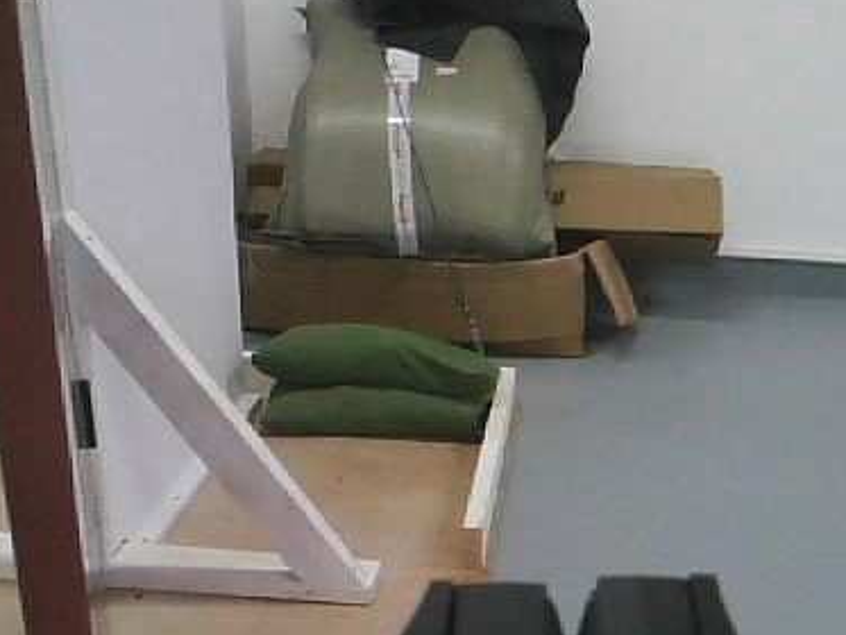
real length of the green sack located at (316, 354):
0.45 m
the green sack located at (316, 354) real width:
0.11 m
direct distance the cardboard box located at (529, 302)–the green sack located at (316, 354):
0.58 m
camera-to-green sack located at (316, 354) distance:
2.15 m
